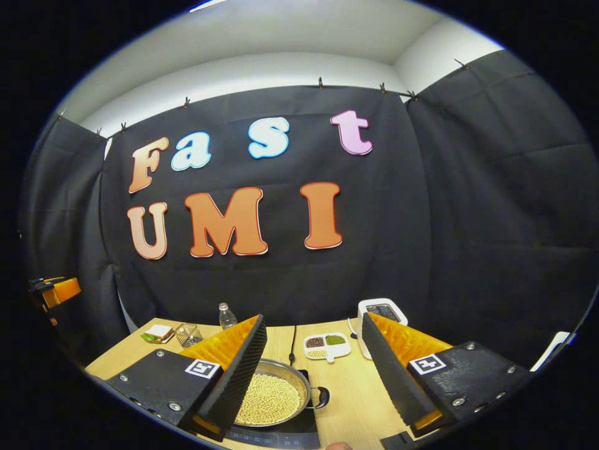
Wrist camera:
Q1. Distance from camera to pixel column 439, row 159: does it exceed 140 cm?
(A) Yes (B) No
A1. B

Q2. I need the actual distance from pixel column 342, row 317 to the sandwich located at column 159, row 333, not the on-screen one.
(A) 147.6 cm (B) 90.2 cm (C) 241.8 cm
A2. B

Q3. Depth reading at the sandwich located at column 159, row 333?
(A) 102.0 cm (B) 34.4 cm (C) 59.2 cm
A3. C

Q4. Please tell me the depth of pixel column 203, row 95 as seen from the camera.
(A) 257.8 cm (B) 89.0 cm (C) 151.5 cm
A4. B

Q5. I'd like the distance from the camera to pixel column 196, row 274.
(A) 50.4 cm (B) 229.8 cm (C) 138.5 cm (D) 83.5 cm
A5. D

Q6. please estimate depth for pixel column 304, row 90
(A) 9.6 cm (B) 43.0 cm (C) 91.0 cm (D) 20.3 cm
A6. C

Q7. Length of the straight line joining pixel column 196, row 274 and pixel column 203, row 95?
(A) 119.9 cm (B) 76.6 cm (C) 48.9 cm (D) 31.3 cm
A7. A

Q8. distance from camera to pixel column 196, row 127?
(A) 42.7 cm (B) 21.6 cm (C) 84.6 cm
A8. C

